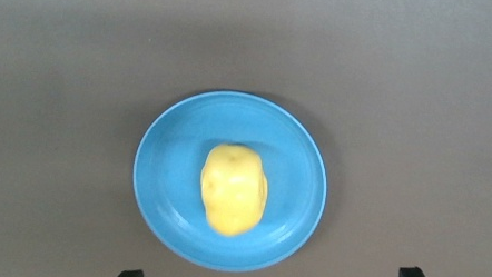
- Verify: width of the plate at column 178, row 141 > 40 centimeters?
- No
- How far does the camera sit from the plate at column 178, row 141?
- Estimated at 44.4 centimeters.
